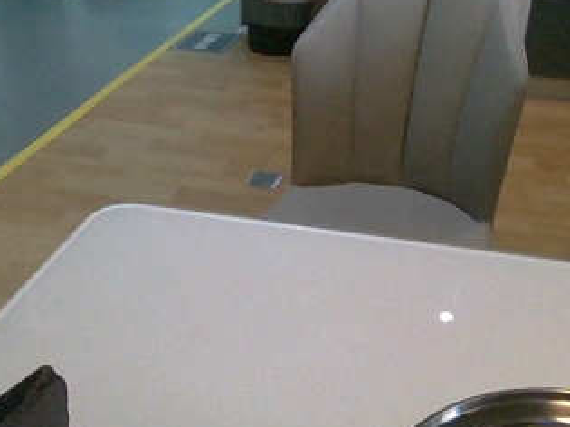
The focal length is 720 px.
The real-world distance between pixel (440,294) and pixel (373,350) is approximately 11.9 cm.
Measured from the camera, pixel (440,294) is 74.1 cm away.
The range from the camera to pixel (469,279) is 76.4 cm.
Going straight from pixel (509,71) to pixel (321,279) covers 76.0 cm.
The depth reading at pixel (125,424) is 57.7 cm.
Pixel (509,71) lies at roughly 133.6 cm from the camera.
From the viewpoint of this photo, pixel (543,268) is 78.2 cm away.
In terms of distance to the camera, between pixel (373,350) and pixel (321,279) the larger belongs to pixel (321,279).
